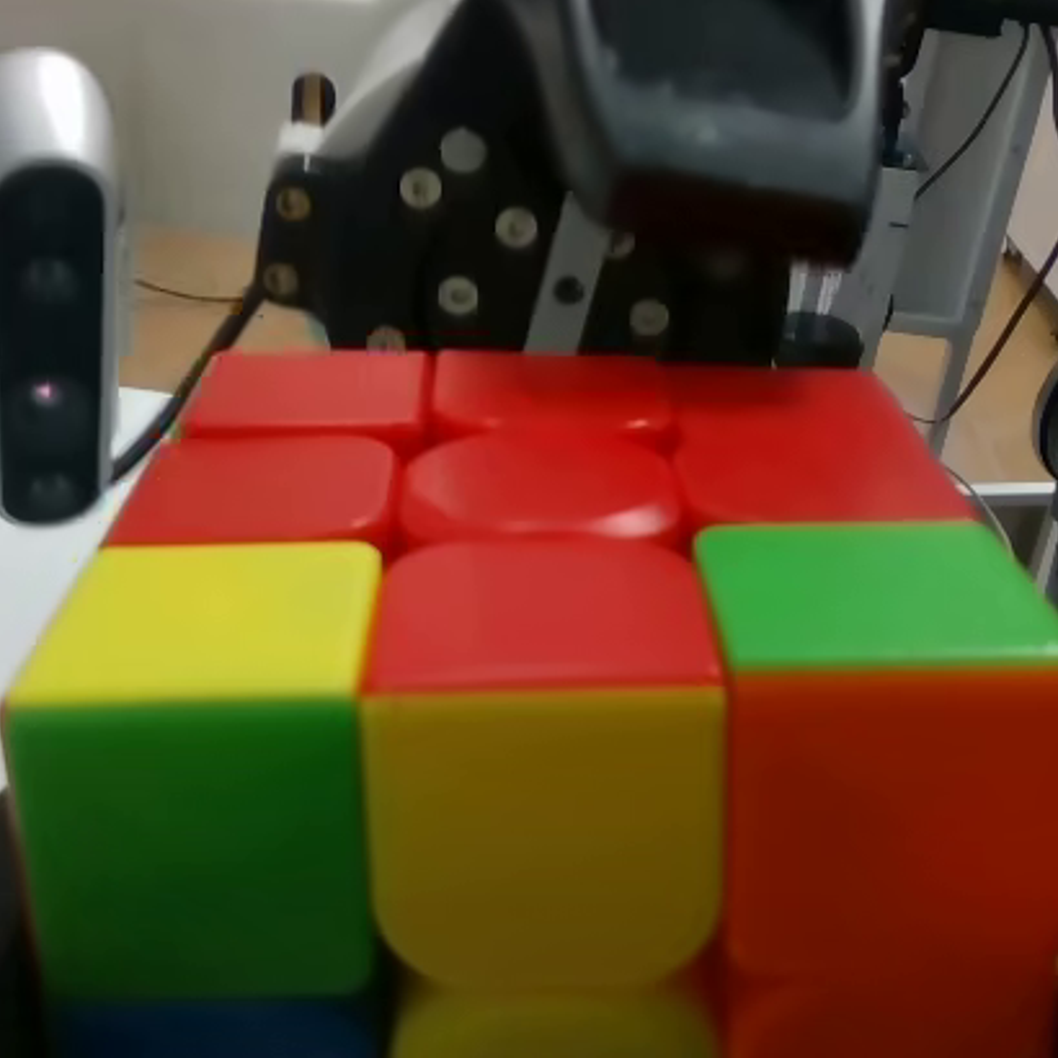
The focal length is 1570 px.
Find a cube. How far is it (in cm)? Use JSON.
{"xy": [176, 710], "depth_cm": 7.7}
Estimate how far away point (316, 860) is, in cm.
8.0
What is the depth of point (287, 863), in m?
0.080
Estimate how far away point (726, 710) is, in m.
0.078
